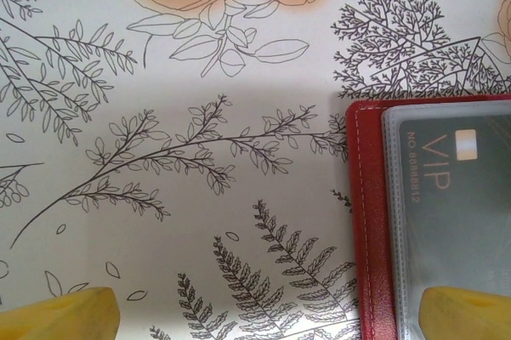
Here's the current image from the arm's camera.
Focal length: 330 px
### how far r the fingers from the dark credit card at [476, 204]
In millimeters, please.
82 mm

